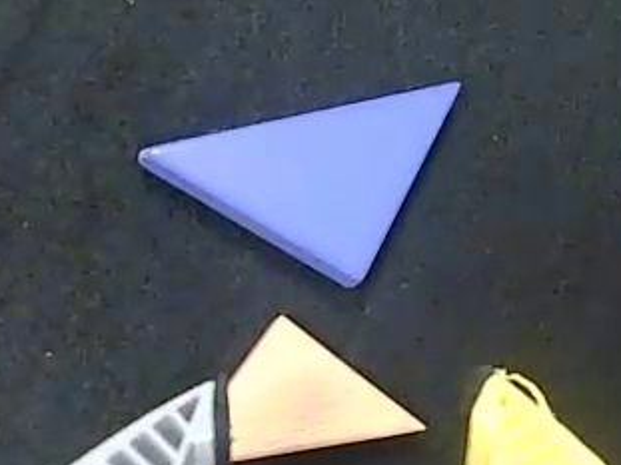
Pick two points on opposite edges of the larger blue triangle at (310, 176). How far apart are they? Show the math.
Real size ~ 3.4 cm
Opposite edges: (297, 115), (333, 281)
Size in pixels = sqrt((333 - 297)**2 + (281 - 115)**2) = 170 px
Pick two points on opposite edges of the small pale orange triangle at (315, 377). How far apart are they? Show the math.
Real size ~ 2.2 cm
Opposite edges: (308, 333), (327, 447)
Size in pixels = sqrt((327 - 308)**2 + (447 - 333)**2) = 116 px
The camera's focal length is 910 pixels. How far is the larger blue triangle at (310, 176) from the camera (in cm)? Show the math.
Distance from the camera = focal length * real size / size in pixels = 910 * 3.4 / 170 = 18.2 cm
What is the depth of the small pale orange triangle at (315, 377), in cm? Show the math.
Distance from the camera = focal length * real size / size in pixels = 910 * 2.2 / 116 = 17.3 cm
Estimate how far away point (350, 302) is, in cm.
18.2
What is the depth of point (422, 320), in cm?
18.5
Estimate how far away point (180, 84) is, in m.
0.182
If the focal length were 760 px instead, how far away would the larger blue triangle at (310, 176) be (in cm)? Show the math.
Distance from the camera = focal length * real size / size in pixels = 760 * 3.4 / 170 = 15.2 cm
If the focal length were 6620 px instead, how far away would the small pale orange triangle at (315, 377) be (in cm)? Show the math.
Distance from the camera = focal length * real size / size in pixels = 6620 * 2.2 / 116 = 125.6 cm
